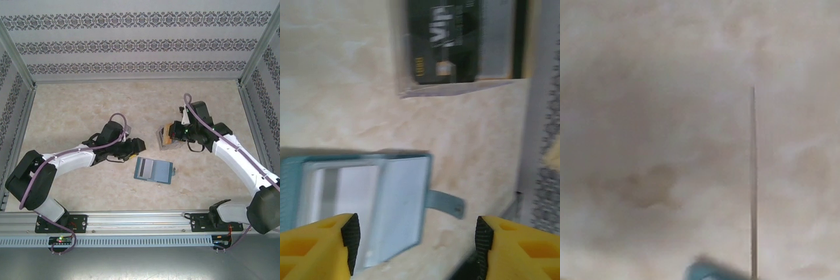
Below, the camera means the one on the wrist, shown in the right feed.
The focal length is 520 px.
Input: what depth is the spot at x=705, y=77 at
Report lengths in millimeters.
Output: 313 millimeters
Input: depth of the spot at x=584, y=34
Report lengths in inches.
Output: 15 inches
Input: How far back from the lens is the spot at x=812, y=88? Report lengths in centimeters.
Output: 27 centimeters
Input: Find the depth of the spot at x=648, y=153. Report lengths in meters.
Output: 0.33 meters
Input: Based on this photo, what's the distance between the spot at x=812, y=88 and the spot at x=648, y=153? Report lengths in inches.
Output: 5 inches
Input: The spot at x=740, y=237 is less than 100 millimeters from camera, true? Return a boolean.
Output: false
